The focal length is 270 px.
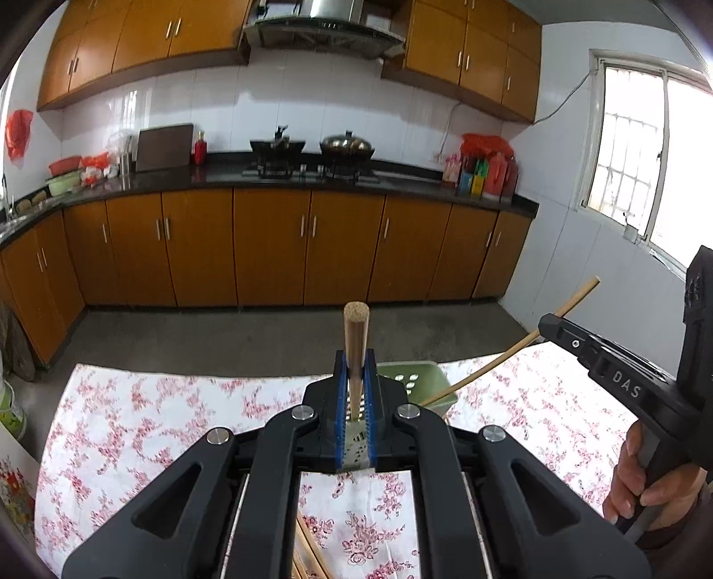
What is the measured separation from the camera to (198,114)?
4.047 feet

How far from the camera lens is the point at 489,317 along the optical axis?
178.6 cm

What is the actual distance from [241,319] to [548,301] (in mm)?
1915

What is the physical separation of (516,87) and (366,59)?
1026 millimetres

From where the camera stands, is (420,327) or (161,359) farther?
(420,327)

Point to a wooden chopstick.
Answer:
(355, 352)

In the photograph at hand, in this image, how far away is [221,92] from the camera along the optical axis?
3.956 ft

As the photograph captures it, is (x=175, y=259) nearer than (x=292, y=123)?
Yes

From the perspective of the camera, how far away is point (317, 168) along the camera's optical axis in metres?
1.317

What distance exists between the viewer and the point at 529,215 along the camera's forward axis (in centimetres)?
156.6

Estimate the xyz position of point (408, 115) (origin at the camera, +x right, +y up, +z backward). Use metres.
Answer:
(0.360, 1.182, -1.571)

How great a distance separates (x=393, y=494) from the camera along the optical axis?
0.261 m

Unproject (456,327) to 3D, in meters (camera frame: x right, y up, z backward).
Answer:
(0.634, -0.237, -1.641)

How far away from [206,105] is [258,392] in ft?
5.655

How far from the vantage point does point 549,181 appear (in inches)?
55.51

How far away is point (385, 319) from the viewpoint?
1606 mm

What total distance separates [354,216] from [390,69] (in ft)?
3.272

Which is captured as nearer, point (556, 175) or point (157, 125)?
point (157, 125)
